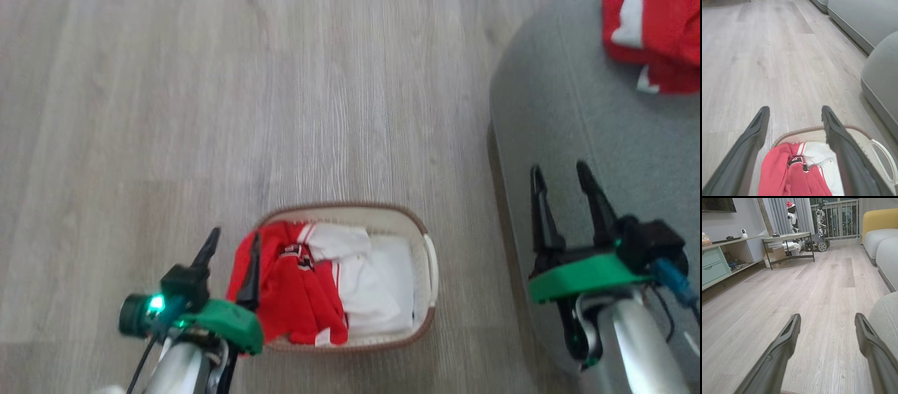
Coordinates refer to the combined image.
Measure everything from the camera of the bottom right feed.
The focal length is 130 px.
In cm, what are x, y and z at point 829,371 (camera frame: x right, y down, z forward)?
(13.0, 33.6, 59.0)

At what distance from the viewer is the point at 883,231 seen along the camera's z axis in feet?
5.761

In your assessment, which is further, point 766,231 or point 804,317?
point 766,231

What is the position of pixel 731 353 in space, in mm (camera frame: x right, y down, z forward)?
(-380, 325, 853)

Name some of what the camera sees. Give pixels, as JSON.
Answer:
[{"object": "small table", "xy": [787, 243]}]

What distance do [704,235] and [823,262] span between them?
1.565 metres

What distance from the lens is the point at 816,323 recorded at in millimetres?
907

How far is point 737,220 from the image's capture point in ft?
8.012

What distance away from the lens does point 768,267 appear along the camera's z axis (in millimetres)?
2525

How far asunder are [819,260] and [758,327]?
1.714m

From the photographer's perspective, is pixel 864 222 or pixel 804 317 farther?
pixel 864 222

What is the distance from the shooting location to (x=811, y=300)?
1186 mm

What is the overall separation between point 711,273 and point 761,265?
3.920ft

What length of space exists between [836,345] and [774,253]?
1.945 meters

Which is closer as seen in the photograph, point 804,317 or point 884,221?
point 804,317

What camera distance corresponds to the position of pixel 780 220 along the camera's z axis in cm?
341.3

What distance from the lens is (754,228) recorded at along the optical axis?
2.826 m

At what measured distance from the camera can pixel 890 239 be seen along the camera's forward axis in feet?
3.963
